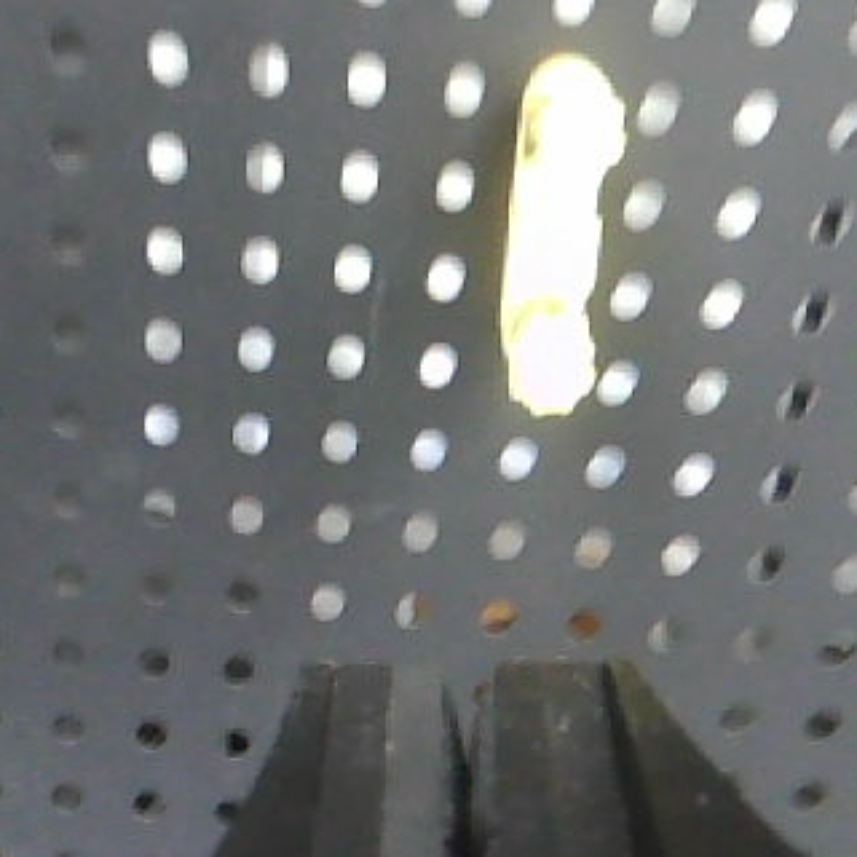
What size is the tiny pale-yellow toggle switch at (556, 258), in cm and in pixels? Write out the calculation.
True size: about 6.1 cm
Edges: (538, 416), (580, 57)
Size in the image = sqrt((580 - 538)^2 + (416 - 57)^2) = 361 px
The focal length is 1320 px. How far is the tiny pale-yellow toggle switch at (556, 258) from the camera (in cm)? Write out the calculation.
Distance = focal length * true size / size in the image = 1320 * 6.1 / 361 = 22.3 cm
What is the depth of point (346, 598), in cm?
25.2
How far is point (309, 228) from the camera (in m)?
0.23
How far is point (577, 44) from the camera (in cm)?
22.0
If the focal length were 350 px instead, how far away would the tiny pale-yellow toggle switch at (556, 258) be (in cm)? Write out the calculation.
Distance = focal length * true size / size in the image = 350 * 6.1 / 361 = 5.9 cm
